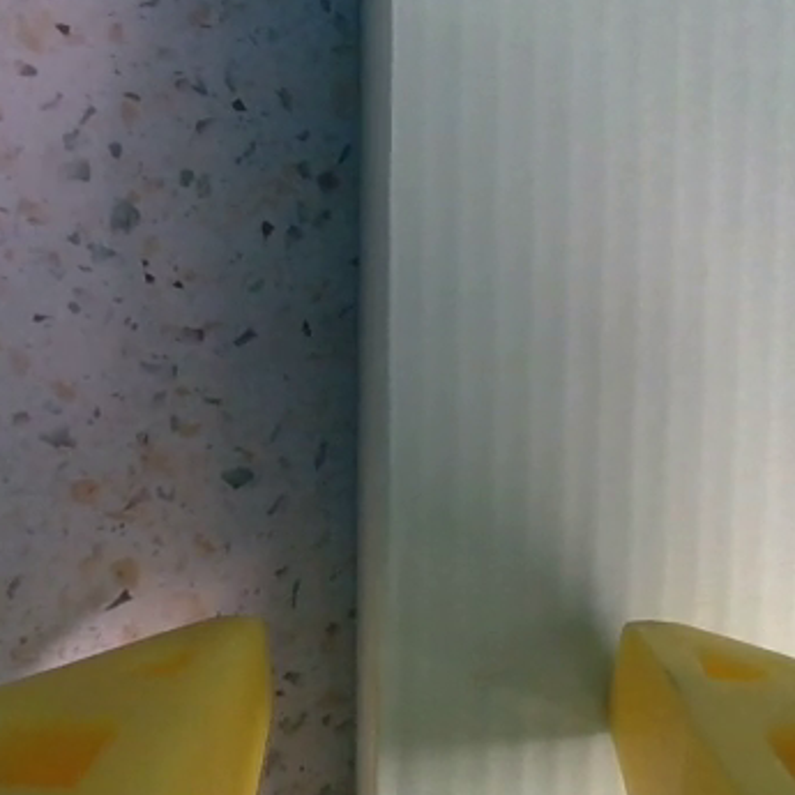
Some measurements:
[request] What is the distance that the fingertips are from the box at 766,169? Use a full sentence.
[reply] The straight-line distance between the gripper tips and the box at 766,169 is 0.065 m.
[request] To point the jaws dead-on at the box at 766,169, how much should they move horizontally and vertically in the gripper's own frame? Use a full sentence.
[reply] To line the gripper up with the box at 766,169 in its own frame, it should move 0.036 m to the right and 0.044 m up.
